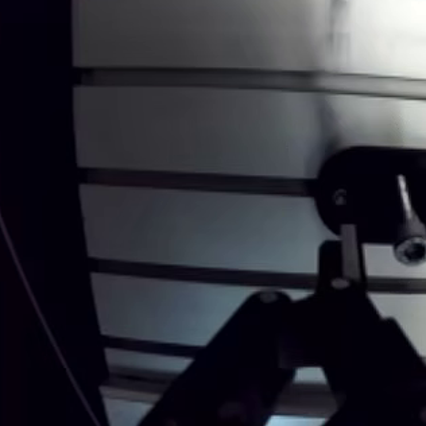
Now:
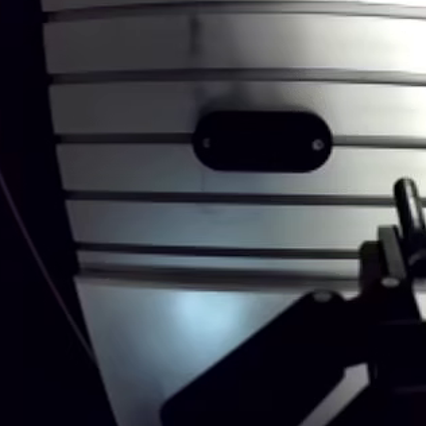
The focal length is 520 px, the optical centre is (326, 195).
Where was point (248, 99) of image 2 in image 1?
[408, 130]
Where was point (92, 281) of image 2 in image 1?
[128, 394]
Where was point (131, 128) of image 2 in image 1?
[209, 166]
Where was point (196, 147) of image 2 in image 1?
[319, 203]
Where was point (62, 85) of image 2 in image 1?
[96, 87]
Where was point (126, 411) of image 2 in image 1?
out of view
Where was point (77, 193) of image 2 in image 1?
[111, 263]
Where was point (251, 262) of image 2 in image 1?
hidden
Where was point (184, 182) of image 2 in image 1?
[289, 257]
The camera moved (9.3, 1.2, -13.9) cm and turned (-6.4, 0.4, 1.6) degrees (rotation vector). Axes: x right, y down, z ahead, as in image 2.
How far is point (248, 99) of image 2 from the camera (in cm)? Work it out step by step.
In image 1: (408, 130)
Lens distortion: small
Corrected for the turn = (408, 130) rotated by (6.4, -0.4, -1.6) degrees = (403, 68)
Shift in x = 403 − 248 = 155 px
Pixels from centre = 403 − 326 = 77 px
Depth = (focal length × move right − pixels from centre × move ahead) / shift = (520 × 9.3 − 77 × (-13.9)) / 155 = (4836 − (-1070.3)) / 155 = 5906.3 / 155 = 38.1 cm
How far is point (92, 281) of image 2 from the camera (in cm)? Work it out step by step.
In image 1: (128, 394)
Lens distortion: too large to triangulate
Estimated depth ≈ 42.2 cm
